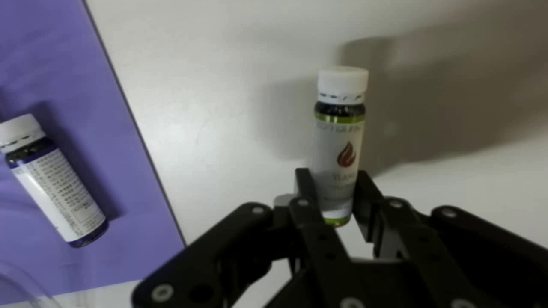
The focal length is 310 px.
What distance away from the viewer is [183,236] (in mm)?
210

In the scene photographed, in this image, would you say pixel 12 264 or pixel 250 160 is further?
pixel 12 264

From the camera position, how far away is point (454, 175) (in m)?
0.19

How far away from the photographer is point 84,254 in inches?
8.46

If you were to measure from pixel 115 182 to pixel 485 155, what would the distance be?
22.1 cm

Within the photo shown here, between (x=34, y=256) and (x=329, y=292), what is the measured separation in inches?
9.11

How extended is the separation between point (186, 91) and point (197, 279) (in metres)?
0.11

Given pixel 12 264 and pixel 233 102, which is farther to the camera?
pixel 12 264

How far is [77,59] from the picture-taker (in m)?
0.16

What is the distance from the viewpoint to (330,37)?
0.16 m

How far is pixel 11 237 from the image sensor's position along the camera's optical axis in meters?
0.21

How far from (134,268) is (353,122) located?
0.18 m

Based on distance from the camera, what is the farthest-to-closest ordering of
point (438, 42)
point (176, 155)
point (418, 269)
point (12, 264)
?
1. point (12, 264)
2. point (176, 155)
3. point (438, 42)
4. point (418, 269)

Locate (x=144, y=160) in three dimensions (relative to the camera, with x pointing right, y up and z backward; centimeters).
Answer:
(-7.8, -0.3, -18.6)

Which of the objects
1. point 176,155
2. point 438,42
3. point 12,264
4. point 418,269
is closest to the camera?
point 418,269

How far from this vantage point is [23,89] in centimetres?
17.0

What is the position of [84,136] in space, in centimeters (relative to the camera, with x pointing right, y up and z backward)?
(-11.0, 1.1, -18.1)

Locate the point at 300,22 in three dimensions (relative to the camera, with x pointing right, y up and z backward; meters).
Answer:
(0.012, 0.066, -0.156)

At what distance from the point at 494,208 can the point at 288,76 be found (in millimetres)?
154

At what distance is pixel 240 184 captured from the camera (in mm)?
193

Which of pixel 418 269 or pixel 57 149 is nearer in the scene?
pixel 418 269

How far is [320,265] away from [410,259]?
0.089 feet

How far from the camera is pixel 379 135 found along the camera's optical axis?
0.588ft
